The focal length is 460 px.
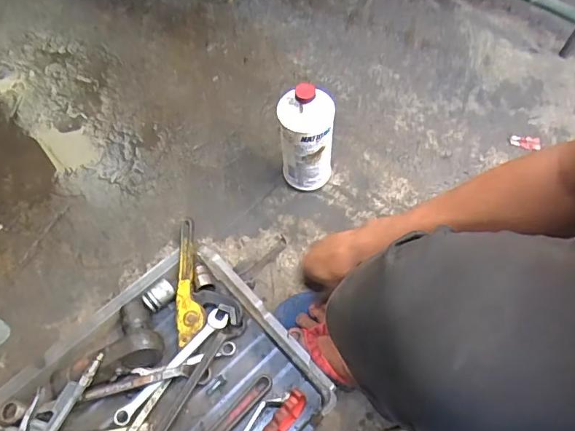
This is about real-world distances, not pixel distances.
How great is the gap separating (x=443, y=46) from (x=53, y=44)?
85.5cm

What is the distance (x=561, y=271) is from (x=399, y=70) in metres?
0.79

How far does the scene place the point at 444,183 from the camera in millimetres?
819

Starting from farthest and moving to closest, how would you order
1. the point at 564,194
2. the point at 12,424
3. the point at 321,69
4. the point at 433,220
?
the point at 321,69
the point at 12,424
the point at 433,220
the point at 564,194

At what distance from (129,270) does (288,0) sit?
2.360ft

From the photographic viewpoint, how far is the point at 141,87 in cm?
94.2

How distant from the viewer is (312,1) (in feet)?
3.50

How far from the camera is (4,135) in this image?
90.0 cm

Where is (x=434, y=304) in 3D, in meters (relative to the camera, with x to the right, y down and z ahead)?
(0.071, 0.042, 0.220)

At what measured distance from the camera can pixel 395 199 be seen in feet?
2.66

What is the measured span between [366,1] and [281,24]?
21.3 centimetres

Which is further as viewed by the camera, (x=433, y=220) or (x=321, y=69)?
(x=321, y=69)

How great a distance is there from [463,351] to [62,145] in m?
0.87

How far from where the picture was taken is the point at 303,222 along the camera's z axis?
793 millimetres

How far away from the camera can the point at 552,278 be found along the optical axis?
0.22m

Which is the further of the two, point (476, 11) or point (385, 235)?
point (476, 11)

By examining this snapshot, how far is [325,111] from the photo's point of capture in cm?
67.5

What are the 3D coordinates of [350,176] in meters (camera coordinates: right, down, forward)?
(0.118, -0.073, 0.841)

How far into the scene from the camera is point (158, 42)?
0.99 m

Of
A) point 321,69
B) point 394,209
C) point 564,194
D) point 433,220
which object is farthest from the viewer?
point 321,69

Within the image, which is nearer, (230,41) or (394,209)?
(394,209)

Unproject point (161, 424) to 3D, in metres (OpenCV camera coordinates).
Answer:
(-0.172, 0.284, 0.648)

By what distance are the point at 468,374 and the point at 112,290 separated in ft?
2.12
